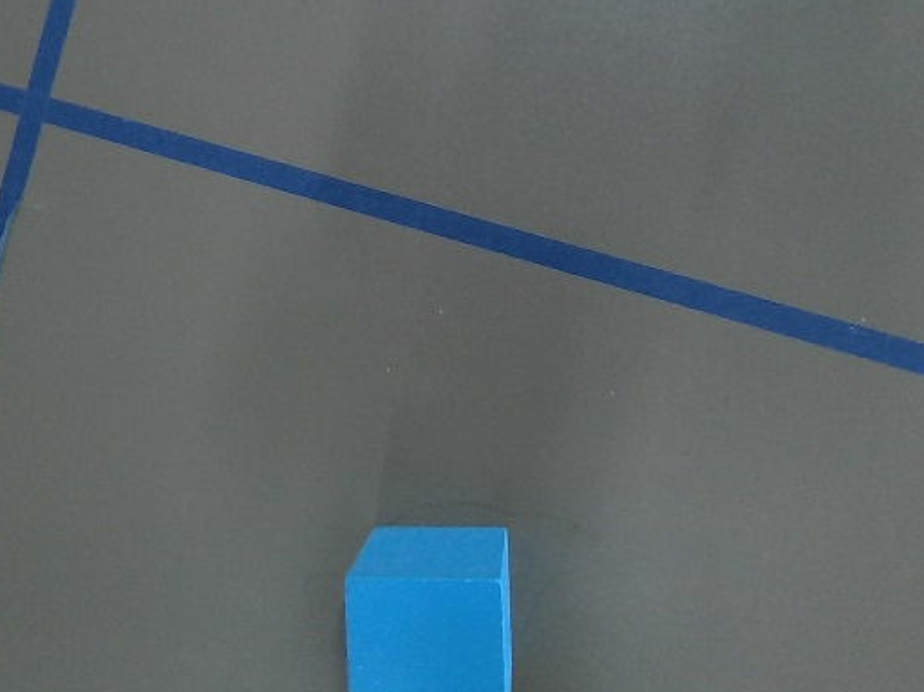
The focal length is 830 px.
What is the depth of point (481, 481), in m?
0.301
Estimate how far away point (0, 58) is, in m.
0.324
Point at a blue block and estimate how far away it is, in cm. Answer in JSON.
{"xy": [427, 588], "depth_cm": 25.2}
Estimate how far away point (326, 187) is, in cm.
30.7
